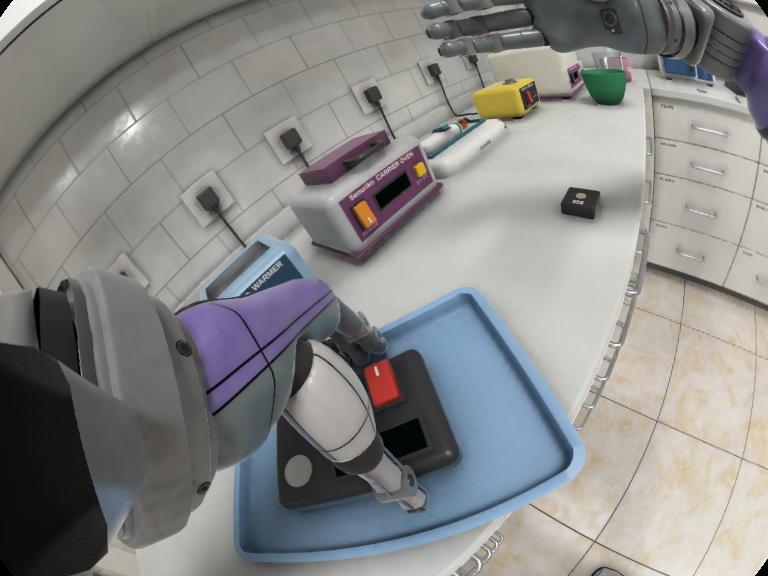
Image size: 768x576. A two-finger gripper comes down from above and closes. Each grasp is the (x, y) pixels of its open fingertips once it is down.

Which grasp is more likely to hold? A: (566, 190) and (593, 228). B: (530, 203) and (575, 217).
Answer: A

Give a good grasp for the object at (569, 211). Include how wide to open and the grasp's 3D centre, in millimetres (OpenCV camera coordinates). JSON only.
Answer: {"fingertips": [[558, 203], [605, 207]], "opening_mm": 56, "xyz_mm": [217, -90, 249]}

